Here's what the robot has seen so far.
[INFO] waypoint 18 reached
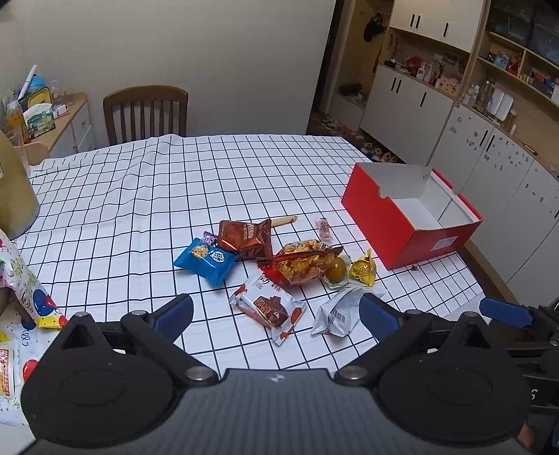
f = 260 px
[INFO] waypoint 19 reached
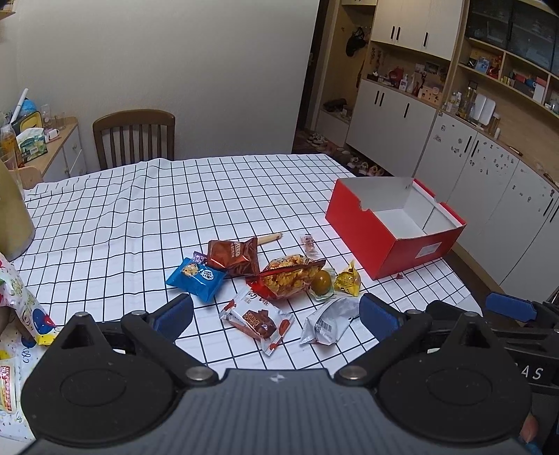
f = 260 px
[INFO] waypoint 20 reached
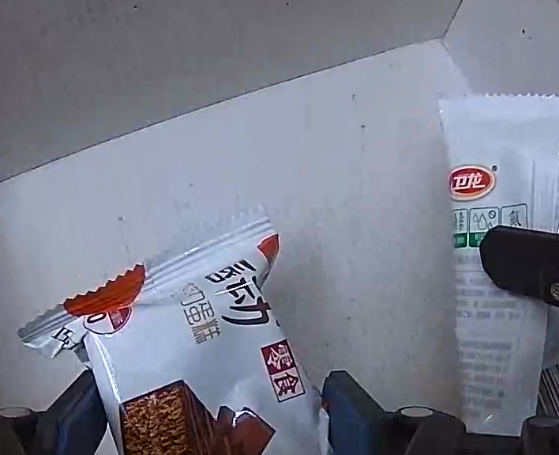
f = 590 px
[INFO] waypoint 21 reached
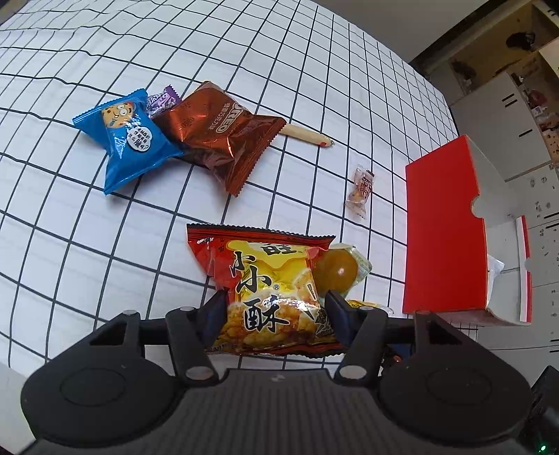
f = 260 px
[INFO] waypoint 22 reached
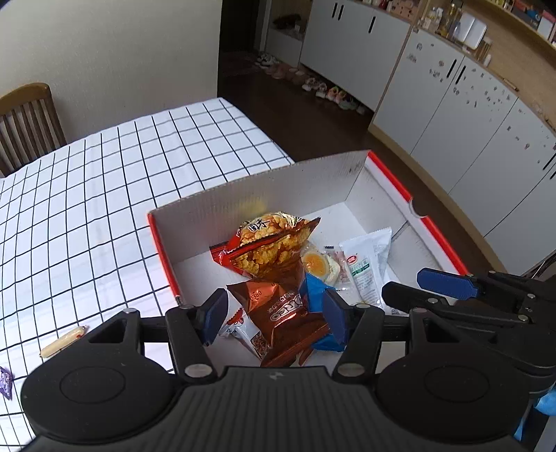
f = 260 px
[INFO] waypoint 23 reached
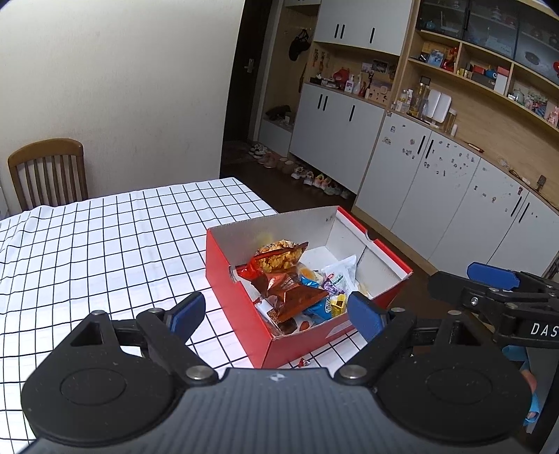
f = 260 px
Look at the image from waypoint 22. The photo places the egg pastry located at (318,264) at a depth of 29cm.
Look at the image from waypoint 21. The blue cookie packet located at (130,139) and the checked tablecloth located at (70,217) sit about 8cm from each other.
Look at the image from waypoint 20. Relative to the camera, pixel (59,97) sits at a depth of 19cm.
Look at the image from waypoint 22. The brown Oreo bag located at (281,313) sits 20cm from the camera.
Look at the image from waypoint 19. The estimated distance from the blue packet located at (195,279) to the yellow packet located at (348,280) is 24cm.
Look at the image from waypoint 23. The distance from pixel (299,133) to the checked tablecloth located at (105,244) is 236cm.
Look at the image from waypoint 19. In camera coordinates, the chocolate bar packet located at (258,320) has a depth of 34cm.
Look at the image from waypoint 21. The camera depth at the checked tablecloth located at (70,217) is 15cm.
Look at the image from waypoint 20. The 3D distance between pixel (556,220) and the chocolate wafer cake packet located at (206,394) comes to 11cm.
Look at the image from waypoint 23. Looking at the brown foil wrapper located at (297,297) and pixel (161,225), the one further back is pixel (161,225).
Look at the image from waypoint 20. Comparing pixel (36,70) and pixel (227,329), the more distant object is pixel (36,70).
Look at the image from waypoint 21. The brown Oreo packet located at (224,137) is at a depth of 17cm.
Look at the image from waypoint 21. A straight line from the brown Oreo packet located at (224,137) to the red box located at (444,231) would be 24cm long.
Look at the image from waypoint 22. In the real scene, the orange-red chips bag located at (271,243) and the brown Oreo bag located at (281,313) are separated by 7cm, point to point.
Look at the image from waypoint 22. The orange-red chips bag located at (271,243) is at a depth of 25cm.
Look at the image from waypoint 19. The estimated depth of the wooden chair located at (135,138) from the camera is 111cm.
